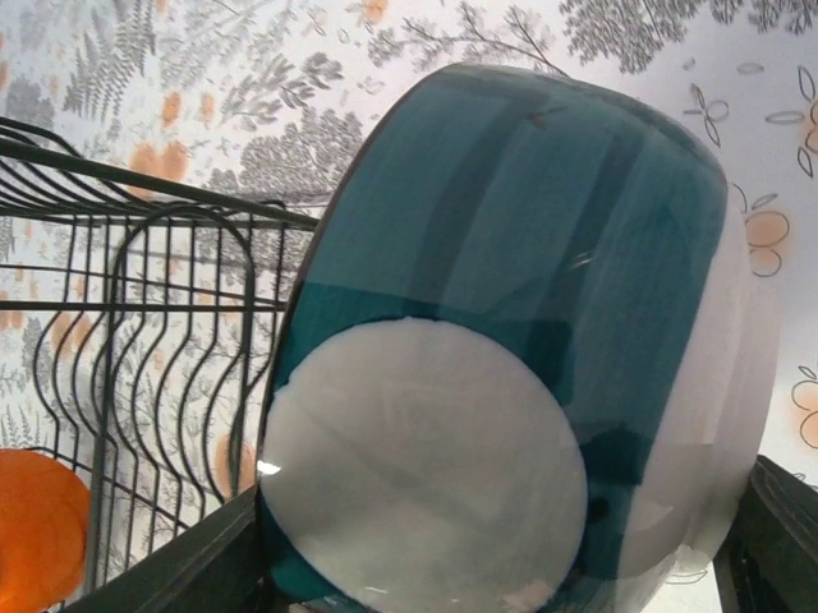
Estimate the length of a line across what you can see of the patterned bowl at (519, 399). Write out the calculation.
Physical size ≈ 7.5 cm
Edges: (289, 314), (766, 409)
Apparent size = √((766 - 289)² + (409 - 314)²) = 486 px
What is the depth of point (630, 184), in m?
0.07
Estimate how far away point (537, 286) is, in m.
0.07
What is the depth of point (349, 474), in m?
0.07
